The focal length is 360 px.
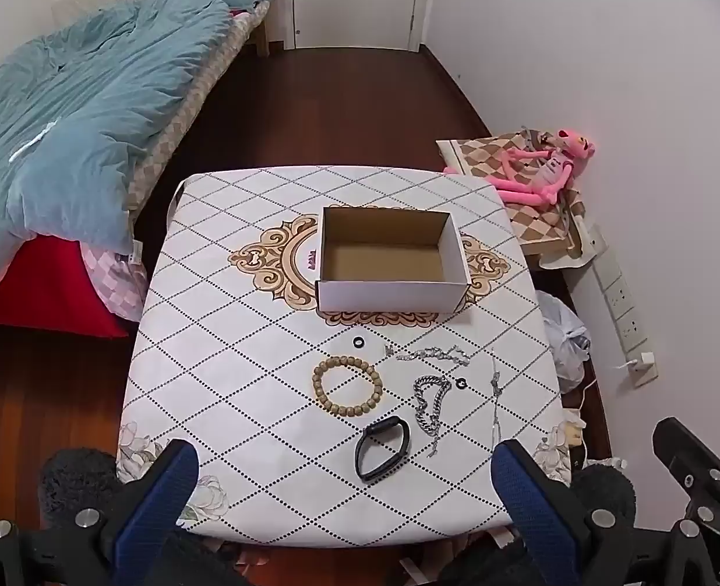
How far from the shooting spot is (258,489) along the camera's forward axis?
0.330 metres

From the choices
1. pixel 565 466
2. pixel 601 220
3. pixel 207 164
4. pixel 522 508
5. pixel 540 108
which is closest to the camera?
pixel 522 508

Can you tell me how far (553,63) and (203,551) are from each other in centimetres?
143.1

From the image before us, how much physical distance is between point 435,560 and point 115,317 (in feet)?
2.836

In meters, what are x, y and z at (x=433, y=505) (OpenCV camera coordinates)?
(0.084, 0.228, 0.333)

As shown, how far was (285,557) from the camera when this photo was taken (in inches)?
24.36

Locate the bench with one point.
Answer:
(223,385)

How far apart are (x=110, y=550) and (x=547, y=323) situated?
2.970 feet

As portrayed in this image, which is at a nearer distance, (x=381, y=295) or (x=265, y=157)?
(x=381, y=295)

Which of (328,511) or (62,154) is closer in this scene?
(328,511)

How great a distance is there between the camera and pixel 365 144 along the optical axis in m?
1.424

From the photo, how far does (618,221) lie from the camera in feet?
2.409

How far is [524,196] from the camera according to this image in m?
0.937

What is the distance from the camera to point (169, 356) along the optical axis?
1.321 feet

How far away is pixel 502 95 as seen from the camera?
1.253m

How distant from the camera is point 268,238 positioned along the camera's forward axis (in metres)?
0.515

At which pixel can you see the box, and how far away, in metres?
(392,260), 0.504 metres

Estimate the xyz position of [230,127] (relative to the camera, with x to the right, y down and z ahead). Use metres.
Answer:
(-0.581, -0.783, 1.462)

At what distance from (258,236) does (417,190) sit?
277 mm
